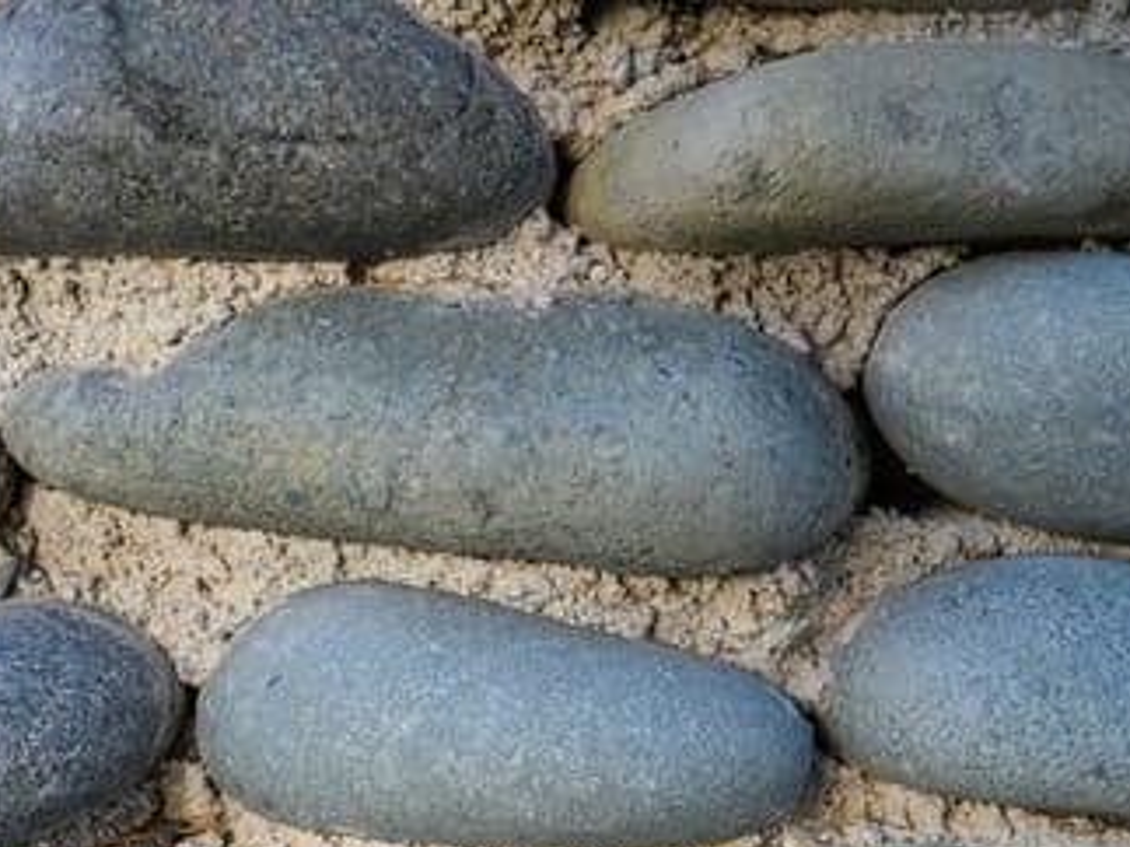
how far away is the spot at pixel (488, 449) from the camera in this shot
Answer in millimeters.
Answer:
772 mm
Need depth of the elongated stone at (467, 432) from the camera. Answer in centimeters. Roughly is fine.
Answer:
77 cm
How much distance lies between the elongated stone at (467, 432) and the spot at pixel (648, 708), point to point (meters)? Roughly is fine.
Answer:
0.09 m
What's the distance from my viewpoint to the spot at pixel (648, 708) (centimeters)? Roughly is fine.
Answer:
77 cm
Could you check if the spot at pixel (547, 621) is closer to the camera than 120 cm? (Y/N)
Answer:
Y
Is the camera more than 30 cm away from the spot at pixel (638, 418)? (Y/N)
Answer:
Y
